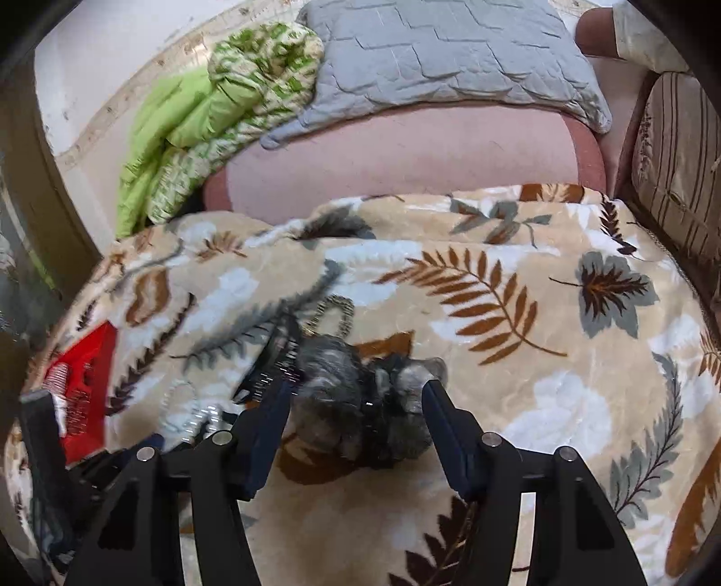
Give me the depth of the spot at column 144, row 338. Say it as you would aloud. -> thirty-two centimetres
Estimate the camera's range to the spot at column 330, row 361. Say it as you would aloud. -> eighteen centimetres
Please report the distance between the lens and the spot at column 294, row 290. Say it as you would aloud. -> thirty-two centimetres
